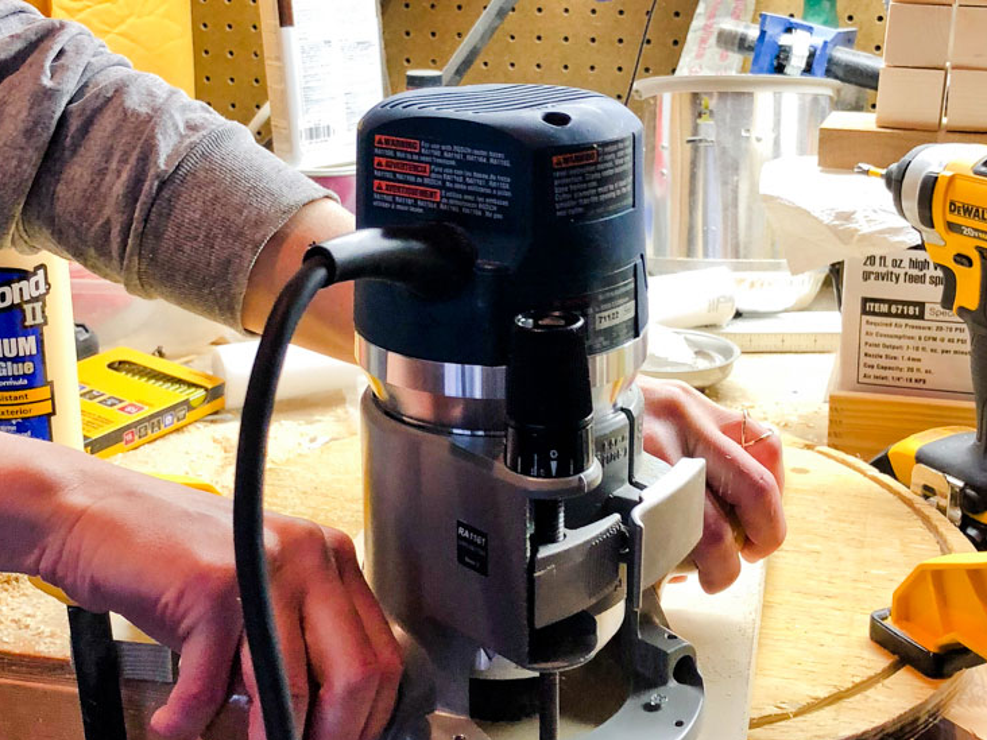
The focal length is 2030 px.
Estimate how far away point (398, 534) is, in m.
0.858
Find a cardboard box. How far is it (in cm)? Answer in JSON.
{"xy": [925, 411], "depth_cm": 128.5}
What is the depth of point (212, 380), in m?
1.324
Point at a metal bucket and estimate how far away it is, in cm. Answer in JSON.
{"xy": [726, 175], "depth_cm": 154.3}
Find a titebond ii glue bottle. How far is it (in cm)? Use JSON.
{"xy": [15, 341], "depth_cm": 111.0}
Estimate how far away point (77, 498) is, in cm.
90.1
